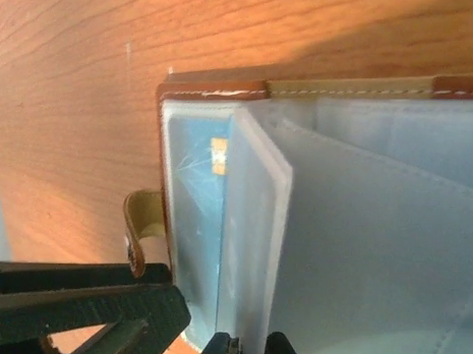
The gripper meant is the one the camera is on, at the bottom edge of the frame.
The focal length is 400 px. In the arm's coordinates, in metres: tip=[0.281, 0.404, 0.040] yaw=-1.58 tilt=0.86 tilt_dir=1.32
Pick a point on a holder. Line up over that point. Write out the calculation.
Holder: pixel (217, 87)
Going straight down, the gripper lands at: (314, 314)
Offset right in the picture ≈ -0.042 m
Offset up in the picture ≈ 0.060 m
Picture right, in the arm's axes = (cos(yaw), sin(yaw)) = (cos(-1.58), sin(-1.58)) = (-0.009, -1.000)
Picture up, in the arm's axes = (-sin(yaw), cos(yaw)) = (1.000, -0.009)
Move = offset right × picture right + offset up × picture up = -0.042 × (-0.009, -1.000) + 0.060 × (1.000, -0.009) = (0.060, 0.041) m
Goal = tip + move = (0.281, 0.404) + (0.060, 0.041) = (0.341, 0.445) m
Length of the move = √(0.060² + 0.041²) = 0.073 m
Lined up already (within 0.02 m)? 0.073 ≥ 0.02, so no
